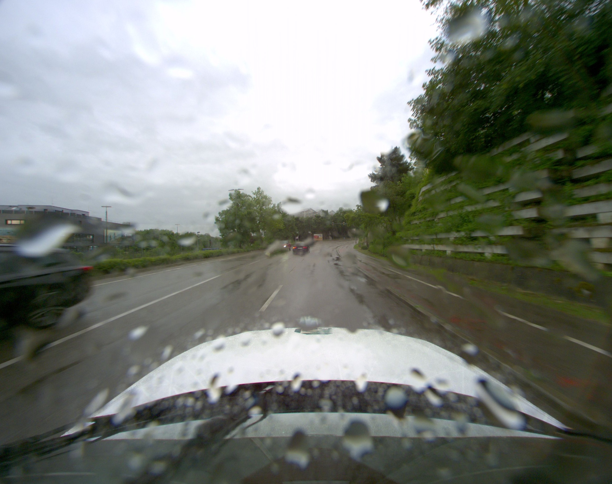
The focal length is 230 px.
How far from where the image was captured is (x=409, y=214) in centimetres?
1660

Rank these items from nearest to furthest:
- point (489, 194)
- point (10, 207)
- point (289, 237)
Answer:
point (489, 194) < point (289, 237) < point (10, 207)

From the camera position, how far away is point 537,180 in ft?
23.6

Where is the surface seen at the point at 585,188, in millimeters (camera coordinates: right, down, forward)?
(7384, -1375, 6143)

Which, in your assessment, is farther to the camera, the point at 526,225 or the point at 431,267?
the point at 431,267

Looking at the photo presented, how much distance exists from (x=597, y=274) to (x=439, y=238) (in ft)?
21.8

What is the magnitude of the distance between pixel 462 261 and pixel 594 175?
4158 millimetres

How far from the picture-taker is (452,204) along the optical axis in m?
10.8

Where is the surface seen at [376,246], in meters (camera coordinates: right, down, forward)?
(6.73, 0.60, 23.29)

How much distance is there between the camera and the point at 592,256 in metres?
5.40

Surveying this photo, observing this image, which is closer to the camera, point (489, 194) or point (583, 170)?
point (583, 170)

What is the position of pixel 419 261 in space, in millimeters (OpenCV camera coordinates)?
(6043, 1113, 12645)

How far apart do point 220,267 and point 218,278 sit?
13.8 ft

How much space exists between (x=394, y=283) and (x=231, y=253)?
809 inches

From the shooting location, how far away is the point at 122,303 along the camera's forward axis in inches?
225

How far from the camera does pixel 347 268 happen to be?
1255 centimetres

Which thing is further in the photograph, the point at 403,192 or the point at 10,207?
the point at 10,207

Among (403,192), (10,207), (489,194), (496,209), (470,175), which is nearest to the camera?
(496,209)

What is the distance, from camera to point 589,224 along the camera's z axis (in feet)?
18.2

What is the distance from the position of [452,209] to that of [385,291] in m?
6.75

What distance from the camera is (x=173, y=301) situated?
5.80 meters

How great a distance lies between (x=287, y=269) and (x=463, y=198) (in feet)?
29.3

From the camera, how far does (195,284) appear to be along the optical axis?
8.00m
